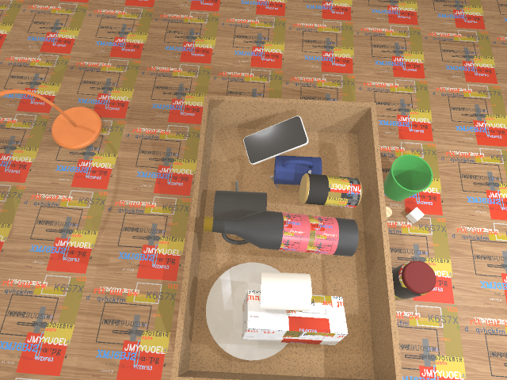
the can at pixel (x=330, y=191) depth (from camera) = 29.3 in
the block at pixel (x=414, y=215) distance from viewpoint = 32.7 in
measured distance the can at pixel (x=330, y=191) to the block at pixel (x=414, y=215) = 9.3 in
